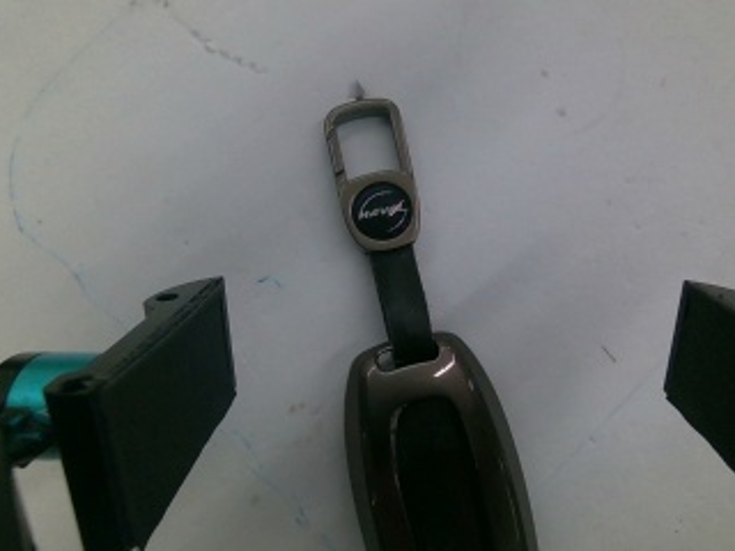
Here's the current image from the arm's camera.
<question>I need to know if the round badge located at x=384, y=214 is closer than 6 cm to the camera.</question>
<answer>no</answer>
<question>How far is the flat black strap located at x=400, y=301 from where the picture was taken, in centimeters? Just the number.</question>
<answer>12.5</answer>
<question>Report the point-to-point distance between the round badge located at x=384, y=214 and the key fob located at x=442, y=448. Answer in centimeters. Just the number.</question>
<answer>5.9</answer>
<question>What is the distance between the flat black strap located at x=400, y=301 and the rectangular metal clasp located at x=368, y=136, measured point to point, in centimeters? Just the number.</question>
<answer>4.9</answer>
<question>Let me know the depth of the key fob located at x=442, y=448. Answer in centimeters. Just the number.</question>
<answer>11.4</answer>
<question>Depth estimate for the rectangular metal clasp located at x=368, y=136, please. Answer in centimeters. Just the number.</question>
<answer>14.1</answer>
